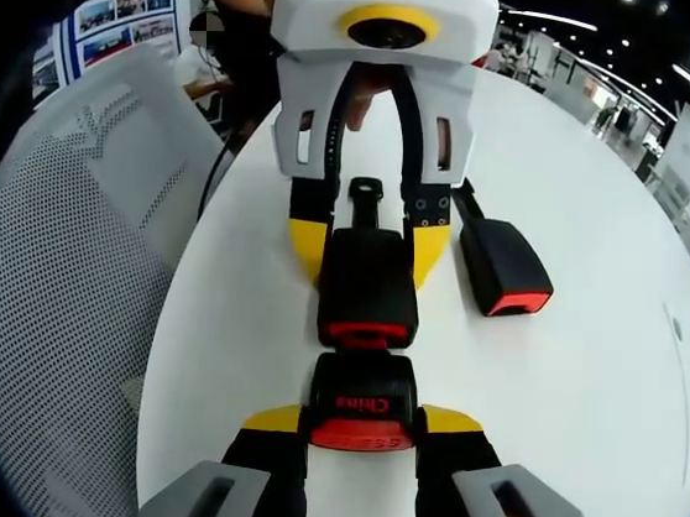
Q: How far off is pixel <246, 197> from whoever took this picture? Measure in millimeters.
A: Depth: 231 mm.
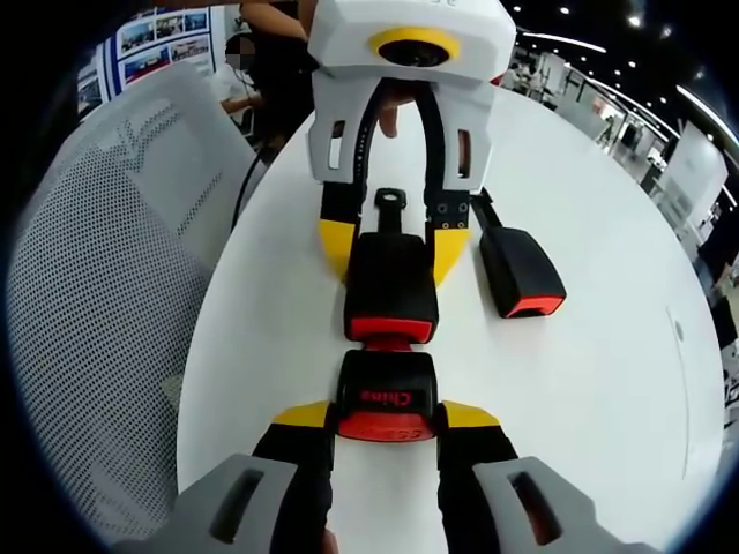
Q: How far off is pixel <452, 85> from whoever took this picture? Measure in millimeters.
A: Depth: 91 mm.
